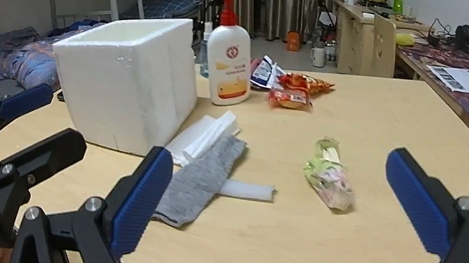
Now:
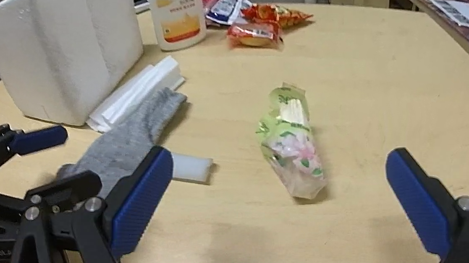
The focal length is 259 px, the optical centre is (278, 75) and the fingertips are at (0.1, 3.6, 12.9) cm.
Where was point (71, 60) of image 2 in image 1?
[156, 105]
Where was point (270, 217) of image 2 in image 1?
[315, 223]
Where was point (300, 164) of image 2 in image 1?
[340, 185]
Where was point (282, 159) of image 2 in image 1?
[327, 183]
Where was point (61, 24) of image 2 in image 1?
[152, 74]
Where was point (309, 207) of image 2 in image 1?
[341, 216]
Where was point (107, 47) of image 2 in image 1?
[177, 97]
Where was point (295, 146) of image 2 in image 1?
[337, 174]
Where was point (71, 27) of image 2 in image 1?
[158, 78]
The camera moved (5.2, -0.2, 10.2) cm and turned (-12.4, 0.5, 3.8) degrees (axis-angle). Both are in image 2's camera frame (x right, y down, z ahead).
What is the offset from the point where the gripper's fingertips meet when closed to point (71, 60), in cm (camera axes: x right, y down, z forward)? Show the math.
In image 1: (156, 105)
Lens distortion: too large to triangulate
Estimated depth ≈ 19.7 cm
Right of the camera ≈ -20.9 cm
Down from the camera ≈ -1.4 cm
From the fingertips = (right, down, depth) − fingertips = (-20.9, -1.4, 19.7) − (0.1, 3.6, 12.9) = (-21.0, -5.0, 6.8) cm
Between the fingers? no
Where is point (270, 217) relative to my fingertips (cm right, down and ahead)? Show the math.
In image 1: (315, 223)
Lens distortion: too large to triangulate
Estimated depth ≈ 15.7 cm
Right of the camera ≈ -0.6 cm
Down from the camera ≈ 9.8 cm
From the fingertips = (right, down, depth) − fingertips = (-0.6, 9.8, 15.7) − (0.1, 3.6, 12.9) = (-0.7, 6.2, 2.8) cm
Between the fingers? no
